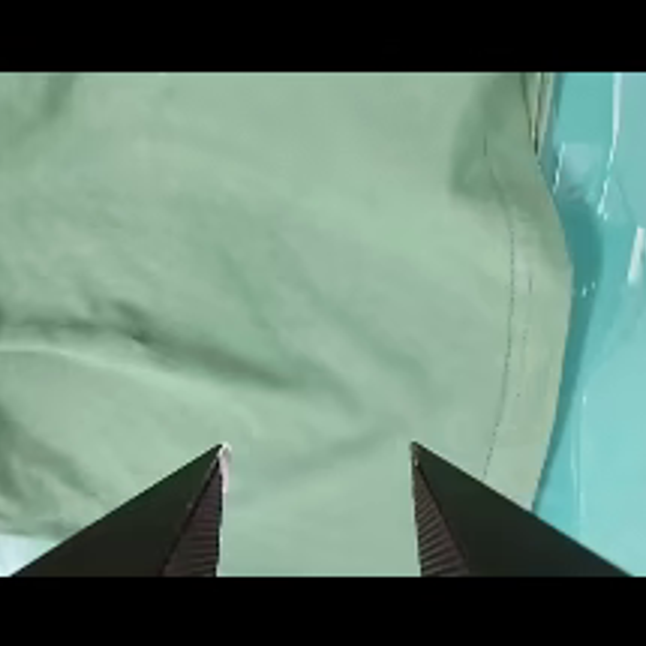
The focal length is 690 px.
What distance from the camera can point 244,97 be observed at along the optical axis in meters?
0.283

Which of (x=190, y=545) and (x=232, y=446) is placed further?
(x=232, y=446)

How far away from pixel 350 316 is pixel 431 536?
0.154 metres

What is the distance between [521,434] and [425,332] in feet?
0.195

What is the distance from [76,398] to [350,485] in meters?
0.147

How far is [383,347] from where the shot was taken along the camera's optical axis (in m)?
0.298

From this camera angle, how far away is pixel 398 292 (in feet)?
0.950

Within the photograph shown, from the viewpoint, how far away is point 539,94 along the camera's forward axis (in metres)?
0.258

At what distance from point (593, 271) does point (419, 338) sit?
7.1 cm

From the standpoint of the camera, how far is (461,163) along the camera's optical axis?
27.0 cm

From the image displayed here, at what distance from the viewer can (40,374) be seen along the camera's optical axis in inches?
13.72

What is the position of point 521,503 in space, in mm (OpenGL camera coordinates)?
(86, -79, -302)

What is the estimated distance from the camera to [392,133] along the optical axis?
27.2 cm

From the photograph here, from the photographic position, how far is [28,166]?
31.7cm

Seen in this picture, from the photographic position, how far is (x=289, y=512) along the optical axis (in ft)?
1.095

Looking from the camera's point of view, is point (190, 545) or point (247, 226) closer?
point (190, 545)

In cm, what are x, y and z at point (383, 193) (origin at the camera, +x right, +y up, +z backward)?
(2.4, 5.1, -28.0)

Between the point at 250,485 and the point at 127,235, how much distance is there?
0.134 metres

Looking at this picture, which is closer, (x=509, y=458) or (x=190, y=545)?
(x=190, y=545)

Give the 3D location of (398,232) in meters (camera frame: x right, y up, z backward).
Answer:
(0.030, 0.036, -0.283)

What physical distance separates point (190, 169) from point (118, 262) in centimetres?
5.8
